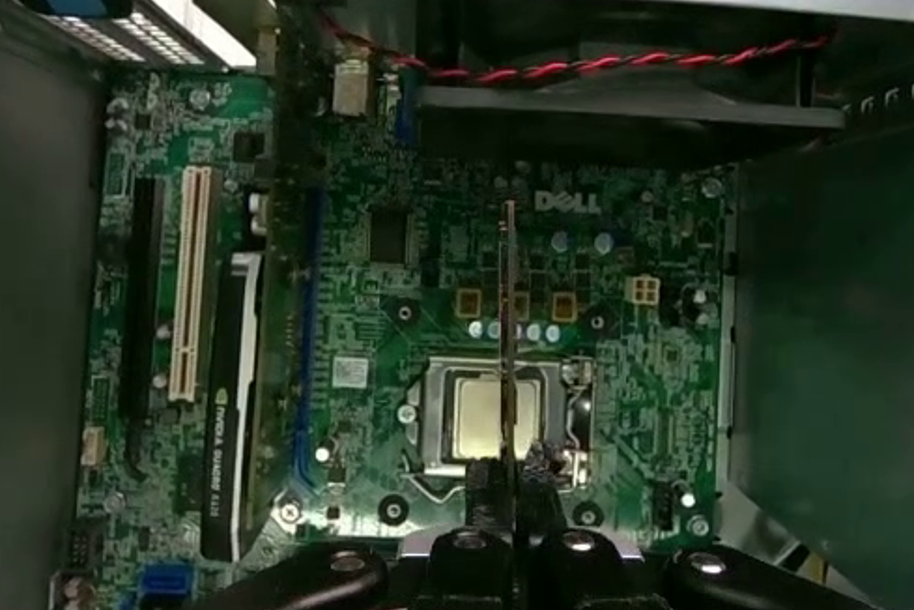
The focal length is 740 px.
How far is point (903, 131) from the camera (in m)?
0.197
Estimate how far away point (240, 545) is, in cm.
21.4
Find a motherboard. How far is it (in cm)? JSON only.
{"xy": [292, 348], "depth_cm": 25.2}
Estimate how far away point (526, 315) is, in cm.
28.2
